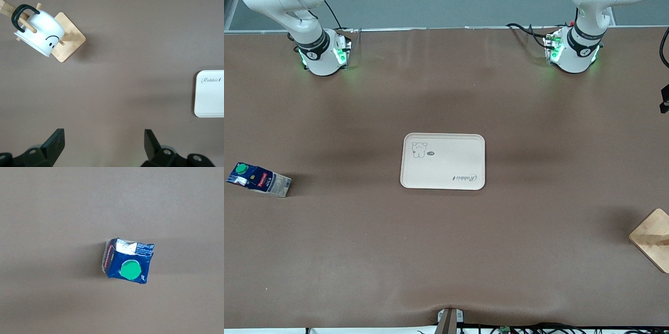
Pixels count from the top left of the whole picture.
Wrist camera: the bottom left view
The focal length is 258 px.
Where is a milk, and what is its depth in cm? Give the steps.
Pixel: (129, 261)
Edge pixels: (123, 279), (131, 241)
Apparent size = √((131 - 123)² + (279 - 241)²) = 39 px
Physical size ≈ 6.3 cm
Depth = focal length · physical size / apparent size = 258 · 6.3 / 39 = 41.7 cm
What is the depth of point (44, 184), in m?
0.602
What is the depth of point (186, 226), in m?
0.616
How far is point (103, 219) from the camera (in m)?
0.614
